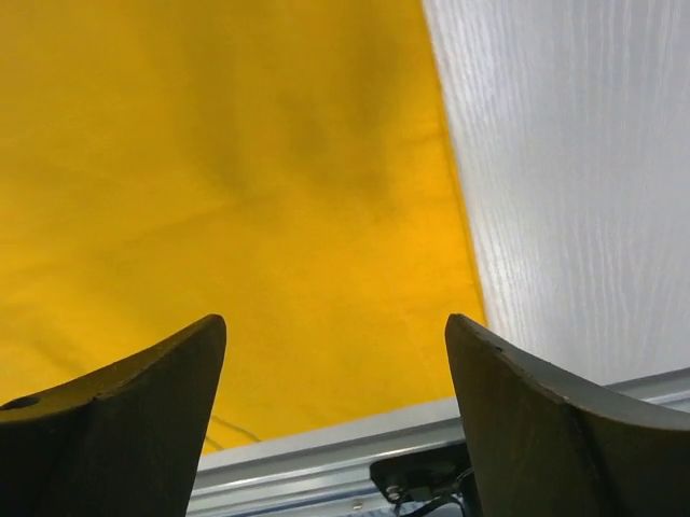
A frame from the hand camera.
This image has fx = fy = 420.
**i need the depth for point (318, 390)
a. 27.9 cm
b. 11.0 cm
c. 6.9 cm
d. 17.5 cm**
a

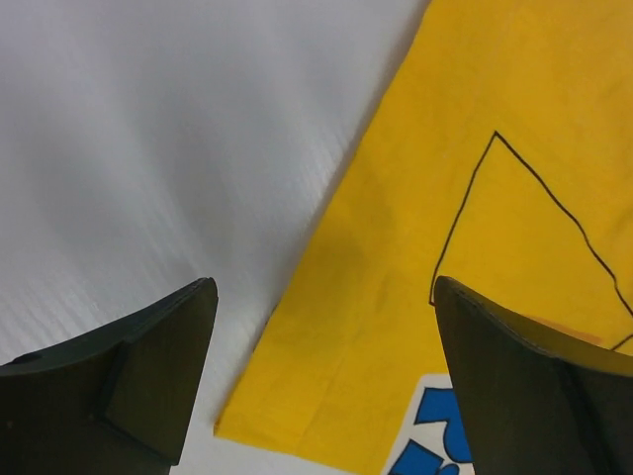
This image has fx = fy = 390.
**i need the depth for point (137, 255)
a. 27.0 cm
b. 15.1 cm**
b

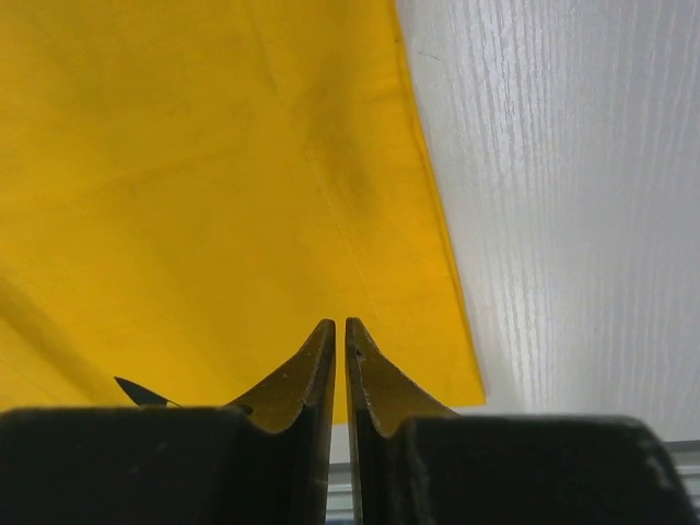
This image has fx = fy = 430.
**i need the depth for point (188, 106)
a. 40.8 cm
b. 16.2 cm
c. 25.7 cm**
b

